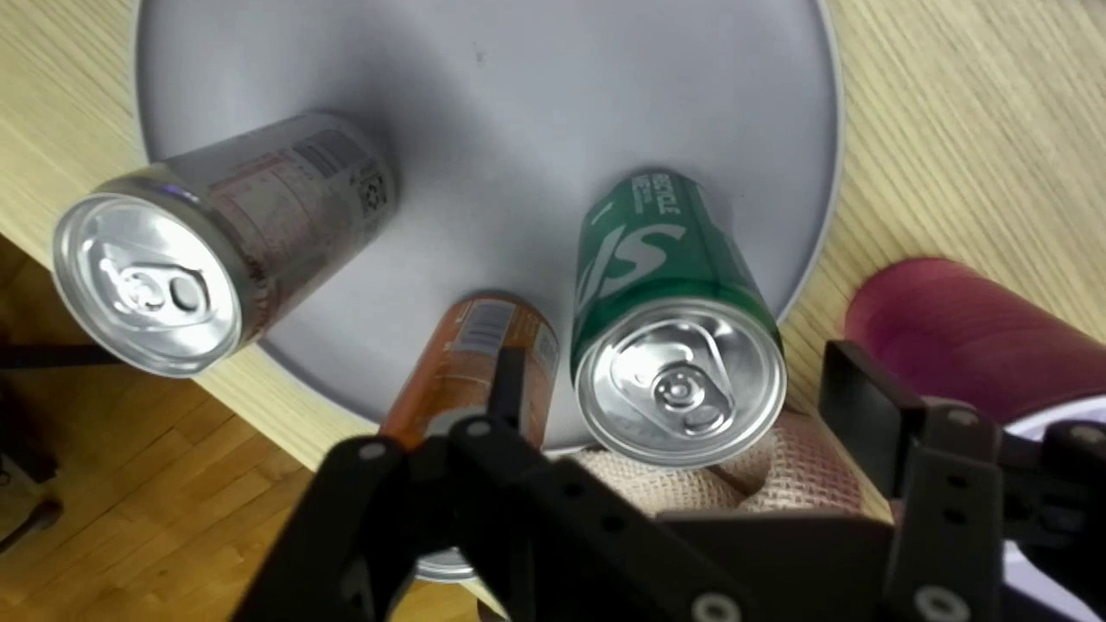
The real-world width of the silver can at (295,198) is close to 5 centimetres.
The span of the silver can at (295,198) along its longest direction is 11 centimetres.
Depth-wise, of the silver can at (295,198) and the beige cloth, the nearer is the silver can.
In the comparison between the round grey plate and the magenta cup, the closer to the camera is the magenta cup.
